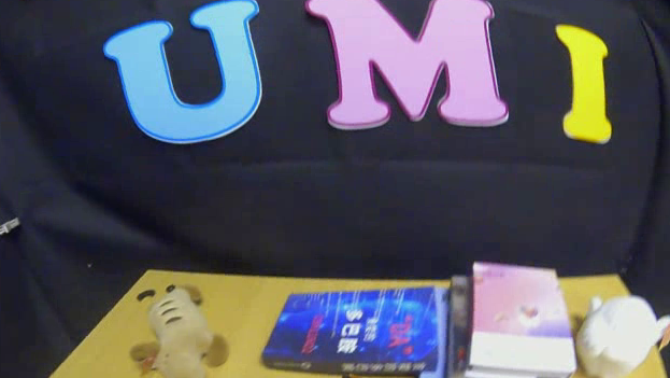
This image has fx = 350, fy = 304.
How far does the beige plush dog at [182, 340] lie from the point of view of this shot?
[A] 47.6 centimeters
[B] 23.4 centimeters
[A] 47.6 centimeters

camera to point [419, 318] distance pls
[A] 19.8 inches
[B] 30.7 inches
[A] 19.8 inches

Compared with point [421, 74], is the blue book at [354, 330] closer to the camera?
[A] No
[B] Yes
[B] Yes

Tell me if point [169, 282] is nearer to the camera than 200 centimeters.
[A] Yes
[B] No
[A] Yes

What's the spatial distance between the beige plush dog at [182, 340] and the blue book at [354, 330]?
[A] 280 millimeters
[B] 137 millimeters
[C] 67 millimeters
[A] 280 millimeters

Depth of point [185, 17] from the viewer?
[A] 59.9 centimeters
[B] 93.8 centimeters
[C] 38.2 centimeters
[A] 59.9 centimeters

